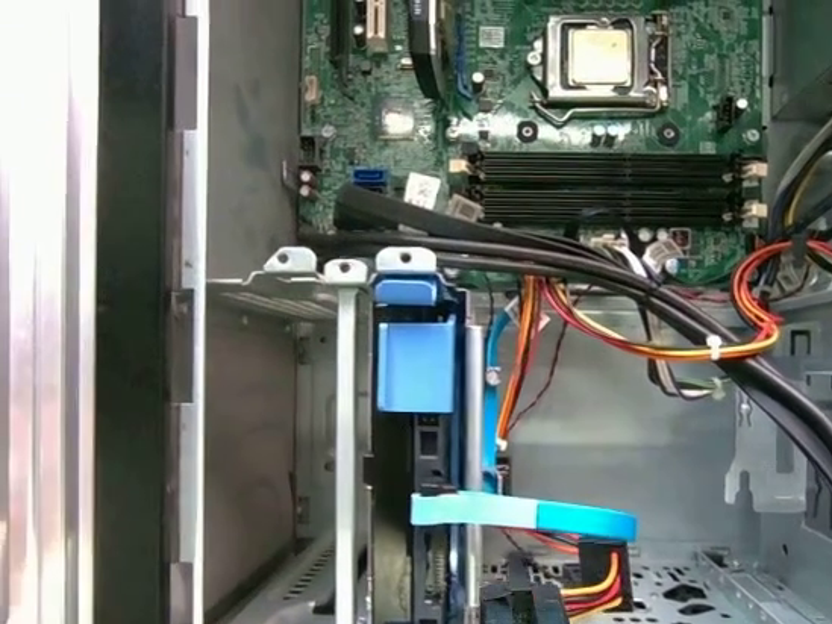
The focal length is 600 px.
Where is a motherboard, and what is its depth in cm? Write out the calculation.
Pixel: (597, 121)
Opposite edges: (302, 143), (763, 143)
Size in the image = 763 − 302 = 461 px
Real size ≈ 24.3 cm
Depth = focal length × real size / size in the image = 600 × 24.3 / 461 = 31.6 cm
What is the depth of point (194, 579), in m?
0.166
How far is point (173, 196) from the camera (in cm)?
16.4
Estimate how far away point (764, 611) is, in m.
0.240
